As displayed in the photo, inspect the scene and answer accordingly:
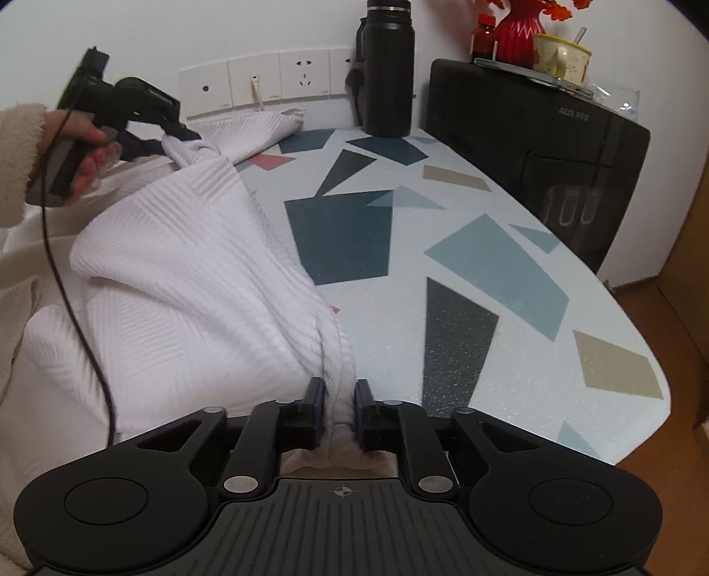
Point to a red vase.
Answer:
[514,26]

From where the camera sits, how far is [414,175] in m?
0.376

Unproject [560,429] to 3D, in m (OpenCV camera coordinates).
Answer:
(0.129, 0.070, 0.152)

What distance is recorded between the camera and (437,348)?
196 mm

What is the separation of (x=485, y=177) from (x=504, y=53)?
25.2 cm

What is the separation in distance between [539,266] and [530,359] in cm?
10.8

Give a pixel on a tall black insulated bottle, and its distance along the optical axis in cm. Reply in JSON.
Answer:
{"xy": [387, 70], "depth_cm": 41.3}

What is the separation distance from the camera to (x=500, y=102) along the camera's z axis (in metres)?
0.339

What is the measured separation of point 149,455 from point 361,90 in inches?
23.05

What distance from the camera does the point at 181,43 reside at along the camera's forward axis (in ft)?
1.207

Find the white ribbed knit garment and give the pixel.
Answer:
(190, 274)

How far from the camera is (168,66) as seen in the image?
391 millimetres

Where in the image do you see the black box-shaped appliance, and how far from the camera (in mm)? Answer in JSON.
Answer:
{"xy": [545, 155], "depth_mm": 316}

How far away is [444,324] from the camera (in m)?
0.210

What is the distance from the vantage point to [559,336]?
198 millimetres

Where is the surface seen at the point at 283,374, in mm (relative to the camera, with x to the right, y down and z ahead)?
(-23, 28, 138)

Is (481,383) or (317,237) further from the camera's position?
(317,237)

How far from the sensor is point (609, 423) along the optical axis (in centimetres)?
14.7

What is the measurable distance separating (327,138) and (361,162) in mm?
132

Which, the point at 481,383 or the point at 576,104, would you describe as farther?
the point at 576,104

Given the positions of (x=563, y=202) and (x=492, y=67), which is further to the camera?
(x=563, y=202)
